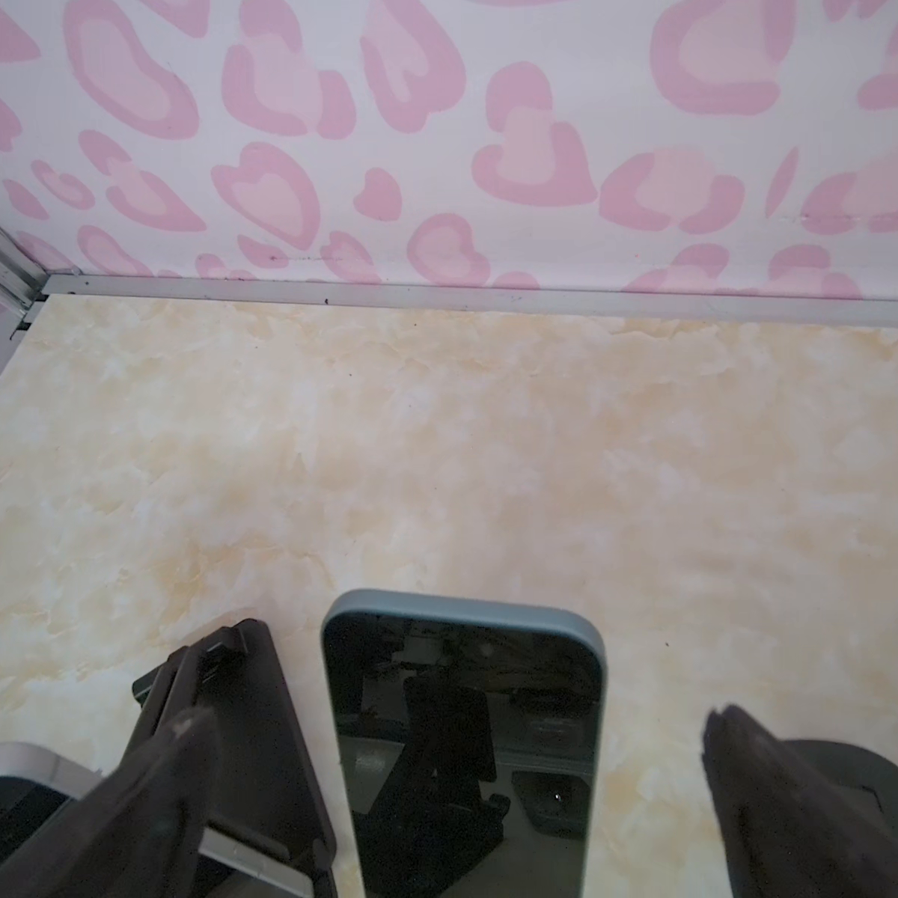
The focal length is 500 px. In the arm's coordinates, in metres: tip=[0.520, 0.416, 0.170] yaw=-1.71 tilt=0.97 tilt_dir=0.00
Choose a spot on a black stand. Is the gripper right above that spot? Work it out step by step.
Black stand: at (224, 671)
Where the gripper would land: (480, 737)
Offset right in the image ≈ -0.148 m
Offset up in the image ≈ 0.029 m
Image right, in the arm's axes = (cos(yaw), sin(yaw)) = (cos(-1.71), sin(-1.71)) = (-0.139, -0.990)
Image up, in the arm's axes = (-sin(yaw), cos(yaw)) = (0.990, -0.139)
Move = offset right · image right + offset up · image up = -0.148 · (-0.139, -0.990) + 0.029 · (0.990, -0.139) = (0.049, 0.142) m
Target = tip + move = (0.520, 0.416) + (0.049, 0.142) = (0.569, 0.558) m
Distance to move = √(0.049² + 0.142²) = 0.150 m
Lined up (within 0.02 m)? 0.150 ≥ 0.02, so no
